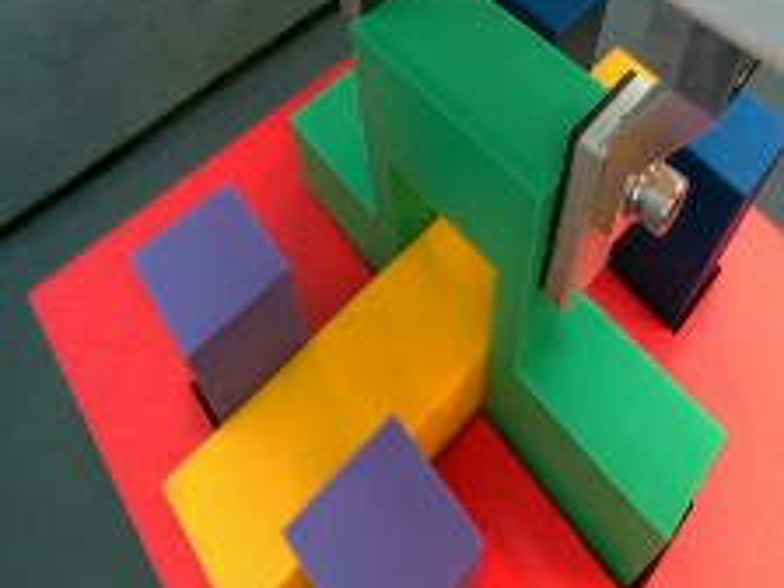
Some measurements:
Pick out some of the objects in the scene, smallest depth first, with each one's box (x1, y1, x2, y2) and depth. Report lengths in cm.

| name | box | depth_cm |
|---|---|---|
| purple block | [133, 186, 308, 420] | 13.5 |
| yellow block | [592, 49, 658, 88] | 21.3 |

